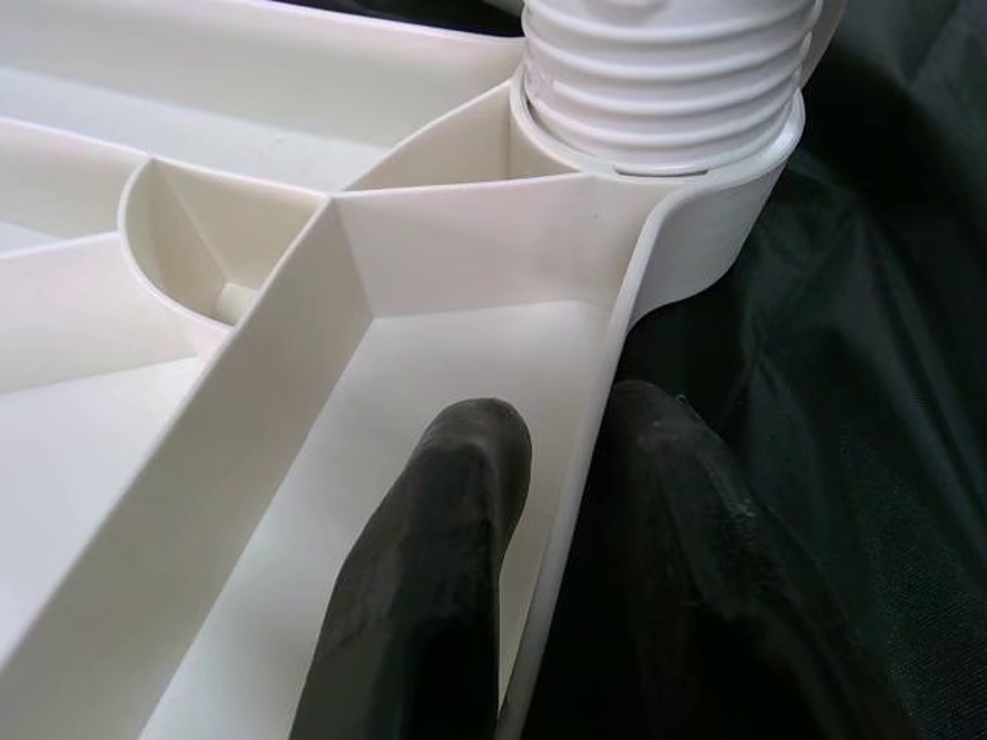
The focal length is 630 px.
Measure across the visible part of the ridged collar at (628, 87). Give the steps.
Actual span ~ 5.5 cm
Opposite edges: (523, 87), (799, 87)
Apparent span = 799 - 523 = 276 px
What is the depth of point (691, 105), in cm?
10.9
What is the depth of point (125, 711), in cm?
9.8
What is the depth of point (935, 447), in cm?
11.0
